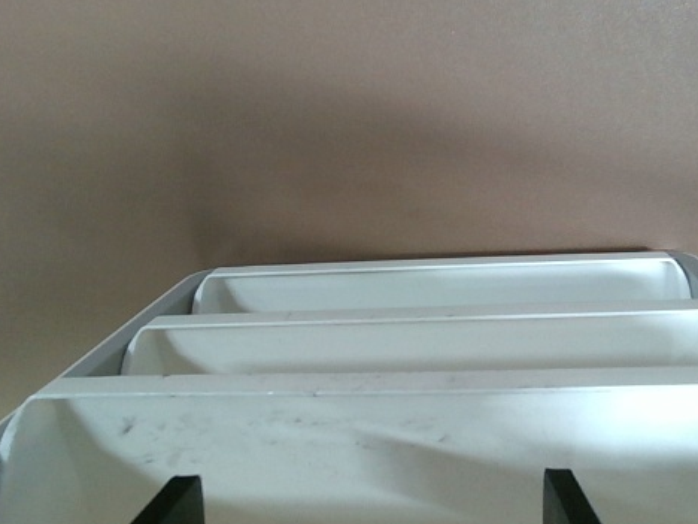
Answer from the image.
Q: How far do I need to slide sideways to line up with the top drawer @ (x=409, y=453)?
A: right: 9 mm
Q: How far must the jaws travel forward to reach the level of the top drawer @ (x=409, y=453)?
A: about 25 mm
